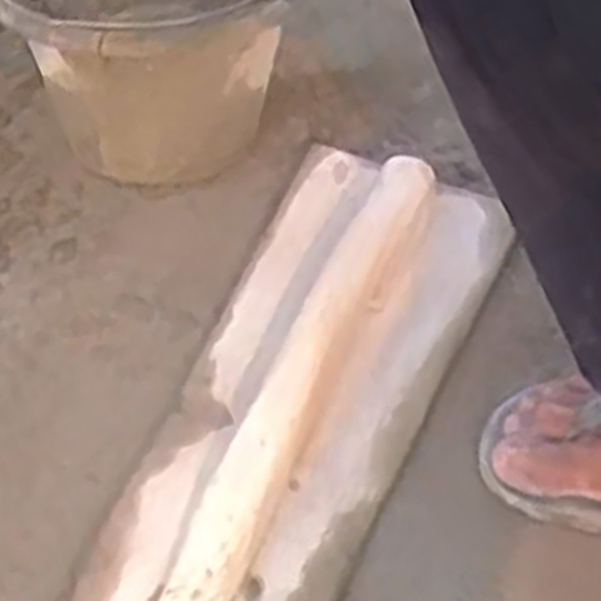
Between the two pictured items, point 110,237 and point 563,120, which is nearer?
point 563,120

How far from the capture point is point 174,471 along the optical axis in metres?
0.668

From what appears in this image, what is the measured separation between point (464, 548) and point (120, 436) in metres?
0.218

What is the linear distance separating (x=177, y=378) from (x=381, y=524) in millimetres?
171

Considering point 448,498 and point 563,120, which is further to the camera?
point 448,498

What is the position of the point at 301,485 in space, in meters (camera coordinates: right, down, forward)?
(-0.001, 0.107, 0.673)

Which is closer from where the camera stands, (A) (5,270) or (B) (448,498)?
(B) (448,498)

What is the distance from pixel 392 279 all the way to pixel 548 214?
23.3 centimetres

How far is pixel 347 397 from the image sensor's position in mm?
703

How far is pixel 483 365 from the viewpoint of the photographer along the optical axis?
0.754m

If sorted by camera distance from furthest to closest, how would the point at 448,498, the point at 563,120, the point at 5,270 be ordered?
the point at 5,270
the point at 448,498
the point at 563,120

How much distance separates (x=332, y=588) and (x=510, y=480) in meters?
0.123

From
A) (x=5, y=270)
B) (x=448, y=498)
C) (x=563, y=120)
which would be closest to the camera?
(x=563, y=120)

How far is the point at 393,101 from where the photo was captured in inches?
38.54

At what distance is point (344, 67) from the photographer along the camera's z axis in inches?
40.00

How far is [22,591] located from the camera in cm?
62.9

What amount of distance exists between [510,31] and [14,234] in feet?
1.666

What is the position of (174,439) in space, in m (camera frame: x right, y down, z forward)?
(-0.078, 0.084, 0.684)

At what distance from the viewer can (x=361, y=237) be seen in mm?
738

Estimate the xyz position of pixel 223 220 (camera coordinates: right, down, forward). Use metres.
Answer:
(-0.060, -0.063, 0.858)

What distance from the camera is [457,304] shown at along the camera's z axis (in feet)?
2.569

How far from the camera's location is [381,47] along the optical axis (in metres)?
1.040

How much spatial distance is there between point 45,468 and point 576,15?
432 millimetres
